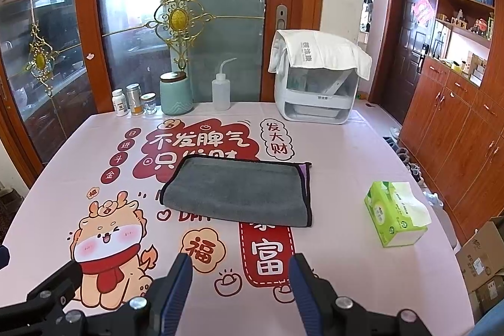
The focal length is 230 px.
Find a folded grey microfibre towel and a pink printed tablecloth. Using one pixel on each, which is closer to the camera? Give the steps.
Folded grey microfibre towel: pixel (239, 193), depth: about 47.9 cm
Pink printed tablecloth: pixel (51, 172), depth: about 54.6 cm
Depths: 47.9 < 54.6
Closer: folded grey microfibre towel
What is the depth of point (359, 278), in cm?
35.6
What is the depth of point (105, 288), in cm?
33.3
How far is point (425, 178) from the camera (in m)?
1.61
